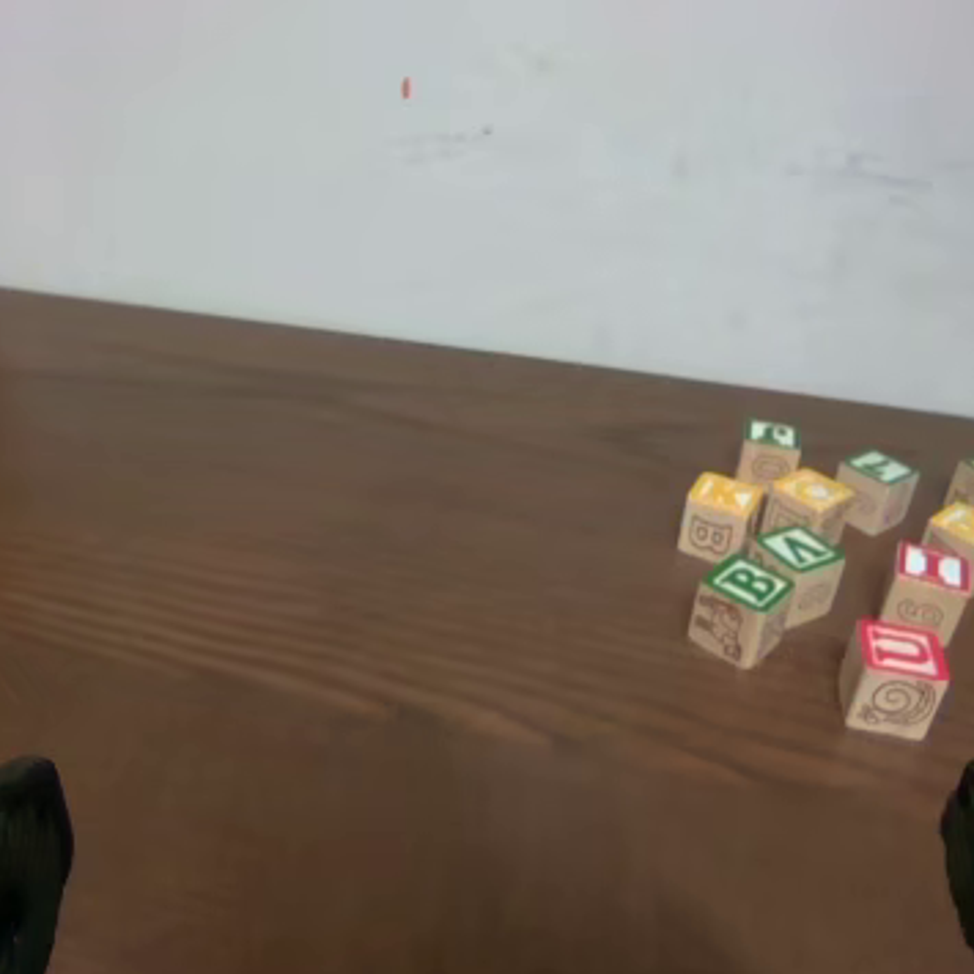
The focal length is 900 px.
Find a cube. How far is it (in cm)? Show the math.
Pixel: (893, 684)
Endpoints: (883, 731), (904, 626)
Span in the image = sqrt((904 - 883)^2 + (731 - 626)^2) = 107 px
Physical span: about 4.0 cm
Distance = focal length * physical span / span in the image = 900 * 4.0 / 107 = 33.6 cm
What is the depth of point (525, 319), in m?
0.620
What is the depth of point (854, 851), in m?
0.291
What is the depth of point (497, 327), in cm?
62.7
